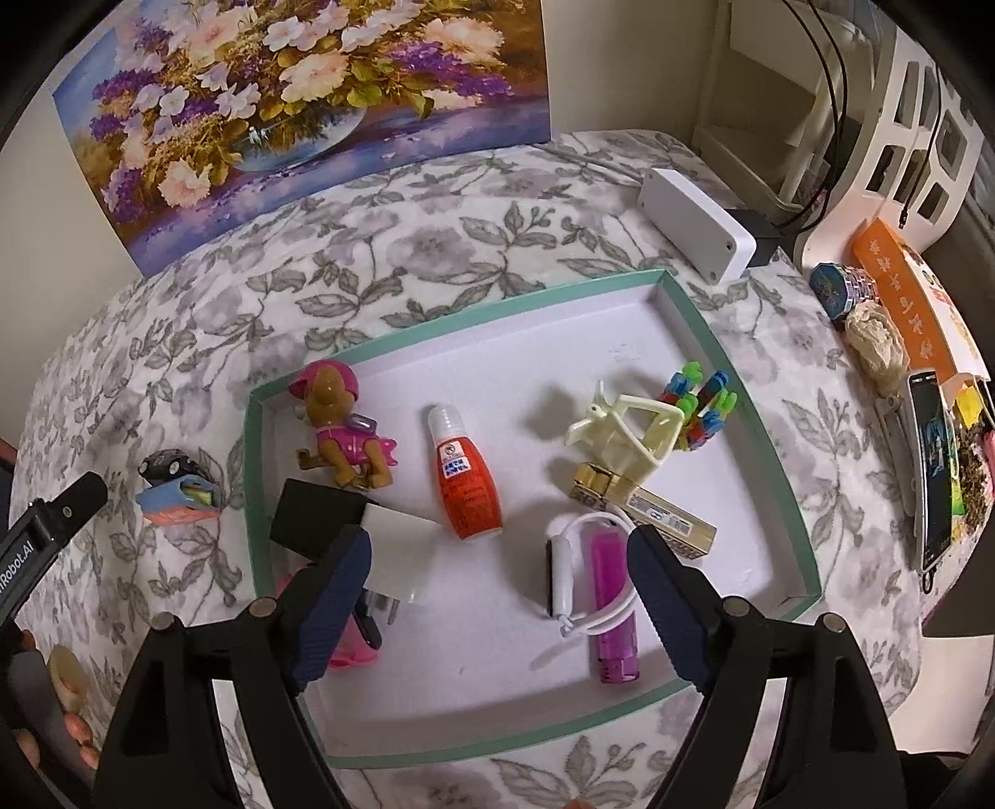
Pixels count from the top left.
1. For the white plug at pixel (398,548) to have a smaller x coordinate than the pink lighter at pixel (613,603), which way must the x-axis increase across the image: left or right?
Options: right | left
right
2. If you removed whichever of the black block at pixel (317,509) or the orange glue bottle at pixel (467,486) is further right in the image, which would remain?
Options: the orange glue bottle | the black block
the black block
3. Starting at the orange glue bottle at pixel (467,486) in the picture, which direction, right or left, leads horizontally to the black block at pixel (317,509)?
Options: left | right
left
